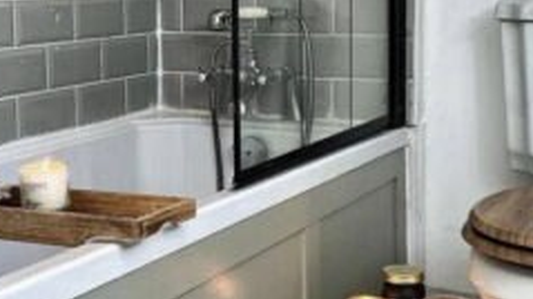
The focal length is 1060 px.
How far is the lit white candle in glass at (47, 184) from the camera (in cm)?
174.6
